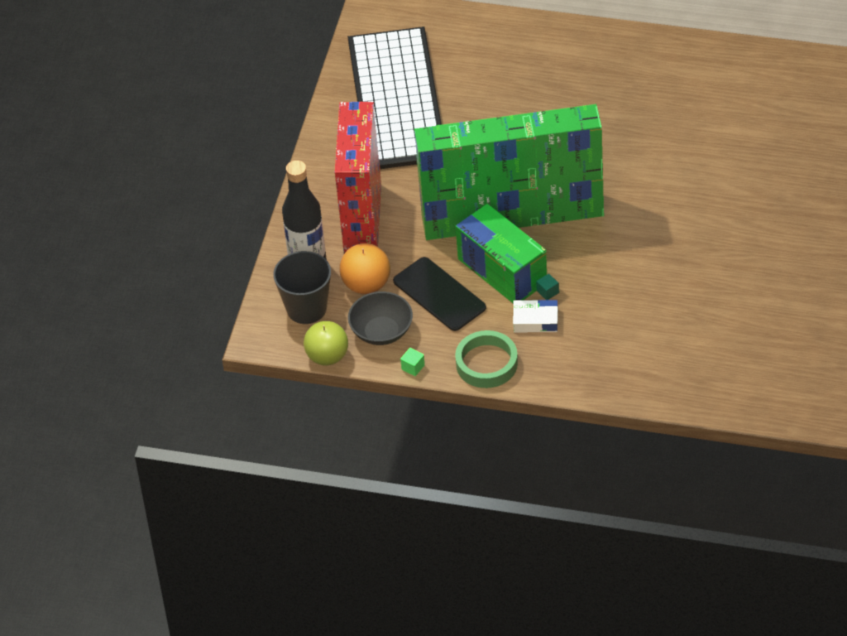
Operator: How far does the camera sit from the block at (547, 286) (metres)? Digits only.
Robot: 5.29
Operator: How far does the camera sit from the bowl at (380, 317) (metres)? Digits only.
Robot: 5.30
Operator: What is the distance between the camera and point (106, 69) (metres)? Digits only.
Robot: 6.69
